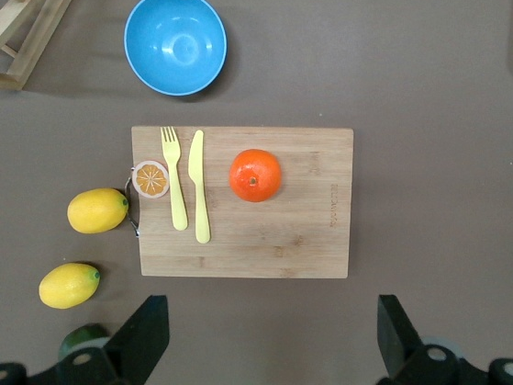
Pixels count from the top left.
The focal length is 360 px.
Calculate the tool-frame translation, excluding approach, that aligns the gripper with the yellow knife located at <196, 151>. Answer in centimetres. Left: 13.8 centimetres / up: 5.6 centimetres
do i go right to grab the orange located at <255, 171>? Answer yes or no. No
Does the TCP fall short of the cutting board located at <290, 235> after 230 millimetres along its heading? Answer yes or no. Yes
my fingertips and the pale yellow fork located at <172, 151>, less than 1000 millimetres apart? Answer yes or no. Yes
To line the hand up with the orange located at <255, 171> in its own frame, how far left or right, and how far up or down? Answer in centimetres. Left: 4.5 centimetres / up: 3.0 centimetres
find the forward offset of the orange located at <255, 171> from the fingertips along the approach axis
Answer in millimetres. 319 millimetres
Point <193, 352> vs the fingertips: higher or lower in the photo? Lower
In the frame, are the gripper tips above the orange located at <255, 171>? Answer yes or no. No
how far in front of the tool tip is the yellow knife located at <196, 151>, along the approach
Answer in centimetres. 36.9 centimetres
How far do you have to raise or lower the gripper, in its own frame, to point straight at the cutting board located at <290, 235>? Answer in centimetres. Down: 7.6 centimetres
